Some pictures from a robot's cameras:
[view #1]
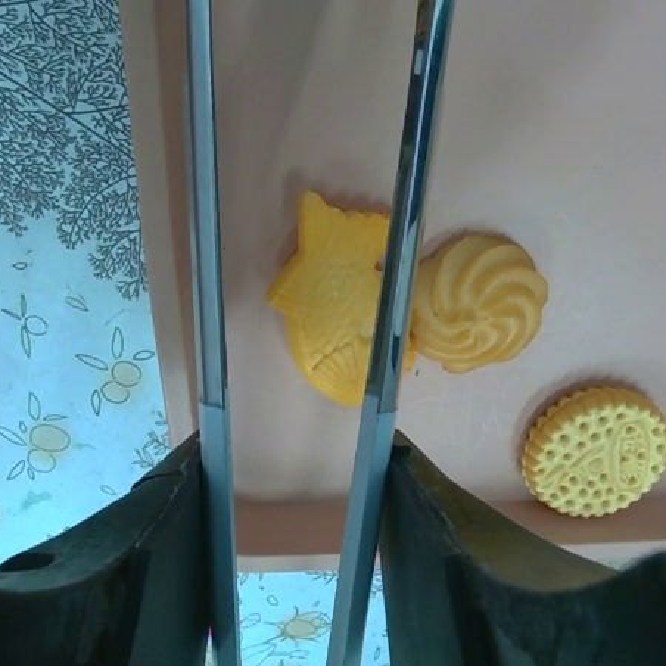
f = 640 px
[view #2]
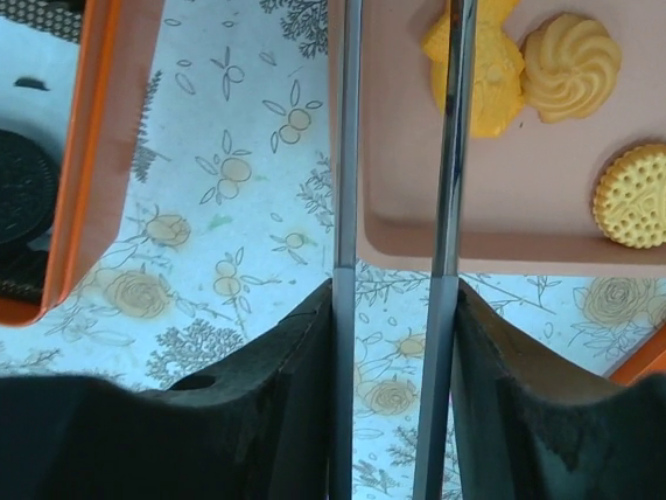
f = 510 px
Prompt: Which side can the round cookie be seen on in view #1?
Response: Right.

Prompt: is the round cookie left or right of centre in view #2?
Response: Right.

